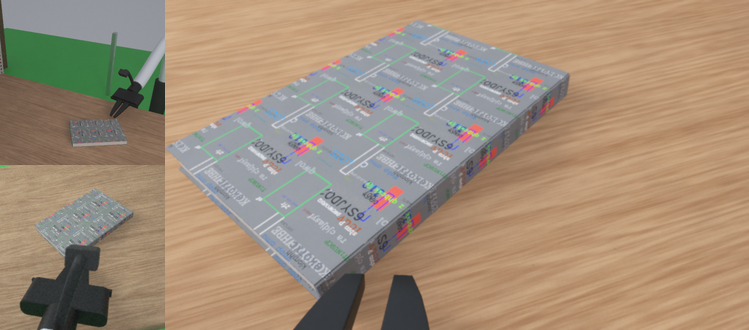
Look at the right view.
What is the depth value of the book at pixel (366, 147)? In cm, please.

22.5 cm

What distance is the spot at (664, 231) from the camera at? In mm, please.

198 mm

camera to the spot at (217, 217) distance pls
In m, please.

0.214 m

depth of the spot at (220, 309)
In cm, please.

17.7 cm

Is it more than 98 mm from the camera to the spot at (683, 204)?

yes

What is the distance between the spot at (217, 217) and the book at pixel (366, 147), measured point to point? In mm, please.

81 mm

